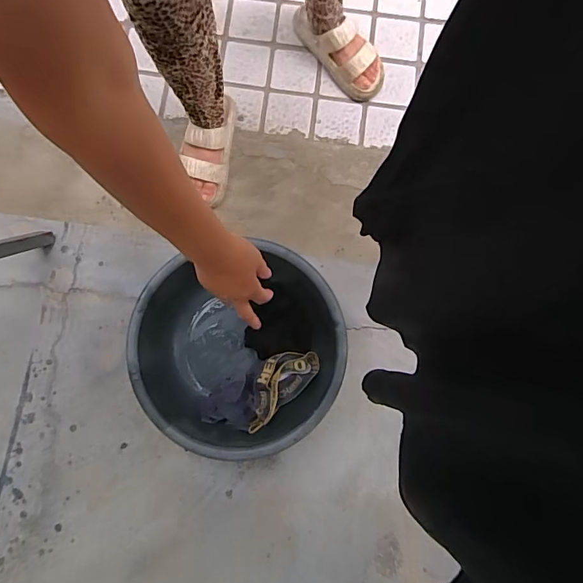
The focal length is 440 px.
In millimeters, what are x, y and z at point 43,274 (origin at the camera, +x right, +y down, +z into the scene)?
(-475, -33, 817)

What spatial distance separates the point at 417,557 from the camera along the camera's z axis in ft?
2.62

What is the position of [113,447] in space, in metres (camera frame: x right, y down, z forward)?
(-0.322, 0.281, 0.790)

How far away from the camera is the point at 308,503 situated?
0.81m

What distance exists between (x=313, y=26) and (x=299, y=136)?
24.2cm

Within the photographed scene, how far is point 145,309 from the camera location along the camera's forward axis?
0.72 metres

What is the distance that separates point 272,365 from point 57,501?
17.62 inches

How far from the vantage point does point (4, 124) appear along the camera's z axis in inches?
38.50

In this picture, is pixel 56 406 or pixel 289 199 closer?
pixel 56 406

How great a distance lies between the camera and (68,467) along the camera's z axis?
0.78 metres

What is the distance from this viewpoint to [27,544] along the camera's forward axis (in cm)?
75.3

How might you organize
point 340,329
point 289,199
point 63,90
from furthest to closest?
point 289,199
point 340,329
point 63,90

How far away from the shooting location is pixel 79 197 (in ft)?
3.11

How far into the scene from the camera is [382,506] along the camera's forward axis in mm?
809

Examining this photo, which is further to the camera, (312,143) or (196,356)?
(312,143)

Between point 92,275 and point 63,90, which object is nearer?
point 63,90

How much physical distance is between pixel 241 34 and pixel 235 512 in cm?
106.1

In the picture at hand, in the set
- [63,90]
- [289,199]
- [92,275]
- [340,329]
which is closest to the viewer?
[63,90]

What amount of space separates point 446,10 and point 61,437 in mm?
1286

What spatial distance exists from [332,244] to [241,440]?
46.4cm

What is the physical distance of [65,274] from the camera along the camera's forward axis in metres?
0.82

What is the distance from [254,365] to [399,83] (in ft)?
2.50

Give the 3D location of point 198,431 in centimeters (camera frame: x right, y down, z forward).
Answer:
(-15.2, 22.8, 72.1)
